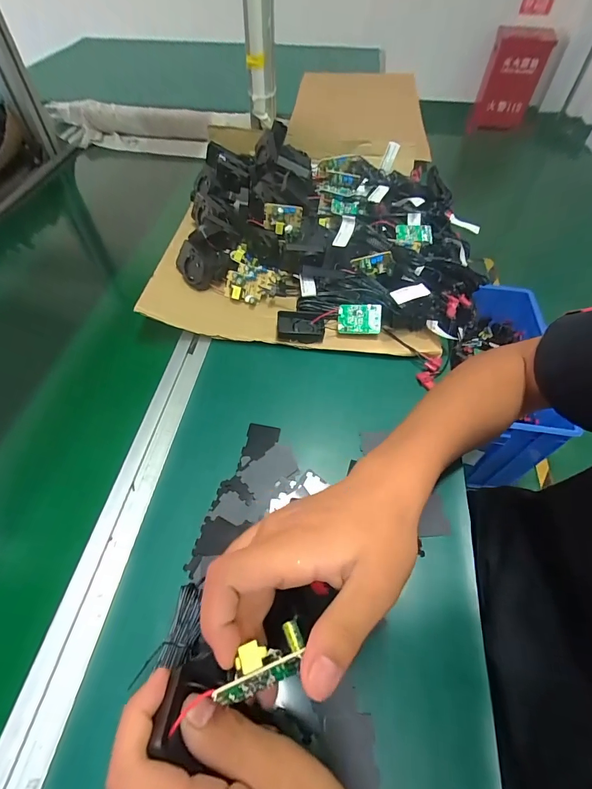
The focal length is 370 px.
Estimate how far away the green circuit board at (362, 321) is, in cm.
46.9
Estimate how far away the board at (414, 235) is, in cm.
53.3
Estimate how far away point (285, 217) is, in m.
0.511
